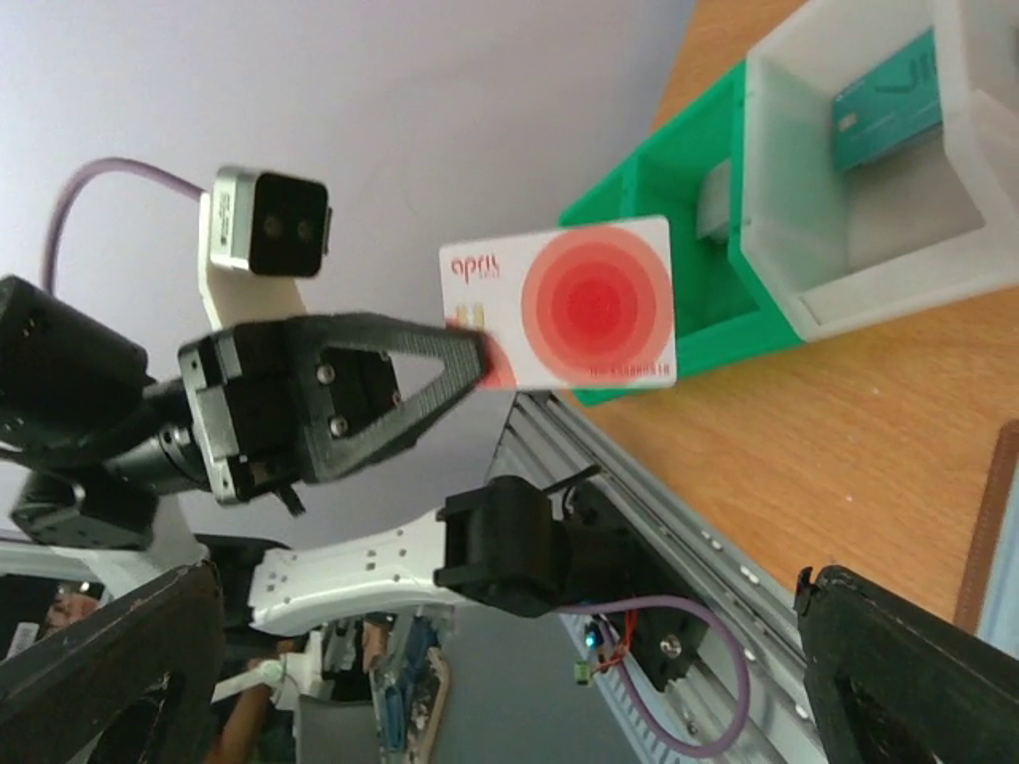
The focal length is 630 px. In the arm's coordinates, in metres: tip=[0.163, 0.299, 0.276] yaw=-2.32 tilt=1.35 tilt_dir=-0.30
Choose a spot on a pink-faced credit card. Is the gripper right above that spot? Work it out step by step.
Pink-faced credit card: at (570, 303)
Where the gripper would land: right of the image
Gap right in the image ≈ -0.043 m
Gap up in the image ≈ 0.115 m
Image right, in the arm's axes = (cos(yaw), sin(yaw)) = (cos(-2.32), sin(-2.32)) = (-0.681, -0.732)
Image up, in the arm's axes = (-sin(yaw), cos(yaw)) = (0.732, -0.681)
Move = gap right × image right + gap up × image up = -0.043 × (-0.681, -0.732) + 0.115 × (0.732, -0.681) = (0.113, -0.047) m
Target = tip + move = (0.163, 0.299) + (0.113, -0.047) = (0.276, 0.252) m
Distance to move = √(0.113² + (-0.047)²) = 0.122 m
Lined up (within 0.02 m)? 0.122 ≥ 0.02, so no
